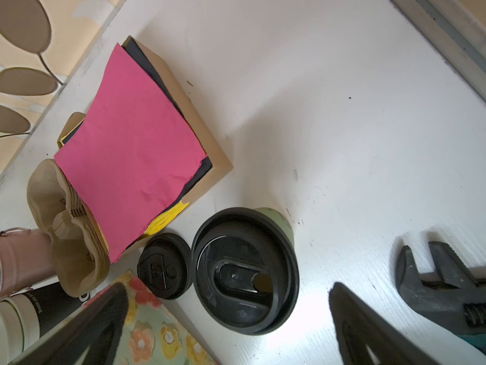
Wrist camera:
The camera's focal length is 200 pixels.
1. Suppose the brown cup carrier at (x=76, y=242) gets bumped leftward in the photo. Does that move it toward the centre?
no
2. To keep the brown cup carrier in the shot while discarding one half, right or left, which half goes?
right
